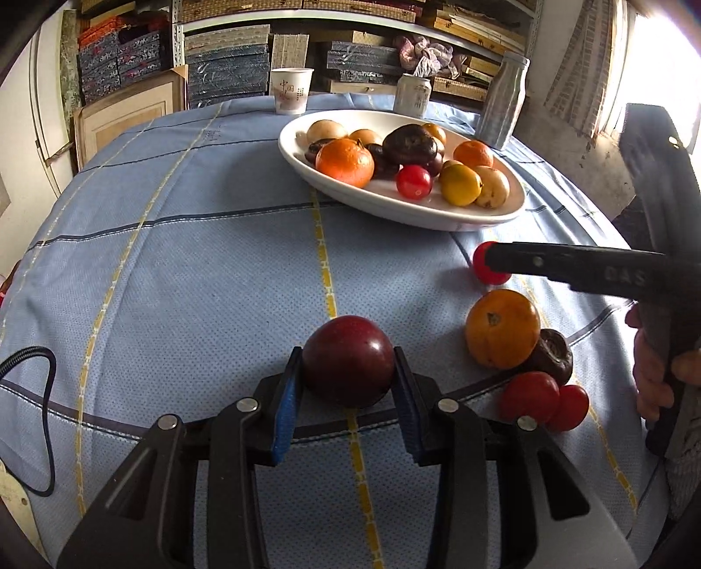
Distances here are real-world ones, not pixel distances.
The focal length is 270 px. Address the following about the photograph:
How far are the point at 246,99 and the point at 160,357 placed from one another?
0.541 m

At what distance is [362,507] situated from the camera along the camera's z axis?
8.8cm

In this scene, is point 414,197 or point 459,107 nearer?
point 414,197

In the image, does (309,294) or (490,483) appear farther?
(309,294)

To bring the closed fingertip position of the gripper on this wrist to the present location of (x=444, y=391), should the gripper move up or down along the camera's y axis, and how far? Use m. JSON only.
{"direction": "down", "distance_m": 0.019}

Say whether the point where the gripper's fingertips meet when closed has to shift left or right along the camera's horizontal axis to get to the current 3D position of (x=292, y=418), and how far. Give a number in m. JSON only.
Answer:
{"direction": "left", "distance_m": 0.019}

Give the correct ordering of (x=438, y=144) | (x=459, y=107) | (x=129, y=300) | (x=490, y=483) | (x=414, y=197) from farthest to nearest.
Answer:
(x=459, y=107)
(x=438, y=144)
(x=414, y=197)
(x=129, y=300)
(x=490, y=483)

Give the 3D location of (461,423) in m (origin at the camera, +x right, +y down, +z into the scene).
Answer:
(0.034, 0.039, 0.067)

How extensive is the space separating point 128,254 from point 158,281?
5.1 cm

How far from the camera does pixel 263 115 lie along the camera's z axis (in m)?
0.377

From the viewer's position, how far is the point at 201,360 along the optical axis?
0.122 m

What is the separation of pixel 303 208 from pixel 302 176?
0.028 meters

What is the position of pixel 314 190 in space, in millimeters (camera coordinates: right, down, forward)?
(-28, -86, 225)

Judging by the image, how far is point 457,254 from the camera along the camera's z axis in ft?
0.636

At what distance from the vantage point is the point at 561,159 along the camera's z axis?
105.8 cm

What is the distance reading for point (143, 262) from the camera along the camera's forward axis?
15.6cm

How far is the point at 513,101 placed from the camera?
13.16 inches

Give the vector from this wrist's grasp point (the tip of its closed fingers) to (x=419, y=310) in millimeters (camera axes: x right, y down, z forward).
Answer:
(44, -22, 27)

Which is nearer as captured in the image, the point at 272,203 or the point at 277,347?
the point at 277,347

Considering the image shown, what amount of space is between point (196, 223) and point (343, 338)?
16.2 centimetres

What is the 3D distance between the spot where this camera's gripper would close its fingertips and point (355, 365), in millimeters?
34

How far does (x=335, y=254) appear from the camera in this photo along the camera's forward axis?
17.9 centimetres

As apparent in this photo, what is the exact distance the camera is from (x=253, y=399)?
0.079 metres

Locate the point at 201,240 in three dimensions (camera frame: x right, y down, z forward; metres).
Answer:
(-0.106, -0.035, 0.175)

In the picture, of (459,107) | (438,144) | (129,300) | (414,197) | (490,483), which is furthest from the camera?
(459,107)

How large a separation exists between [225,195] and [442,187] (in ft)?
0.621

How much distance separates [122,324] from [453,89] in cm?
150.9
